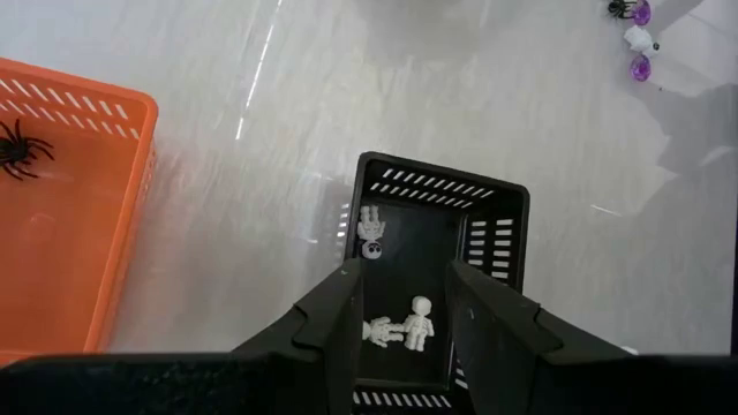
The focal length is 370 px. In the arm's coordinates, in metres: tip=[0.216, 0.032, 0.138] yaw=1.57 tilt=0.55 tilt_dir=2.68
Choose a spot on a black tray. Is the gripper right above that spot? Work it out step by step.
Black tray: at (490, 235)
Going straight down, the gripper lands at: (331, 268)
Error right in the image ~ 0.104 m
Error up in the image ~ 0.022 m
Image right, in the arm's axes = (cos(yaw), sin(yaw)) = (cos(1.57), sin(1.57)) = (0.001, 1.000)
Image up, in the arm's axes = (-sin(yaw), cos(yaw)) = (-1.000, 0.001)
Move = error right * image right + error up * image up = 0.104 * (0.001, 1.000) + 0.022 * (-1.000, 0.001) = (-0.022, 0.104) m
Goal = tip + move = (0.216, 0.032) + (-0.022, 0.104) = (0.194, 0.136) m
Distance to move = sqrt((-0.022)**2 + 0.104**2) = 0.106 m
Lined up (within 0.02 m)? 0.106 >= 0.02, so no
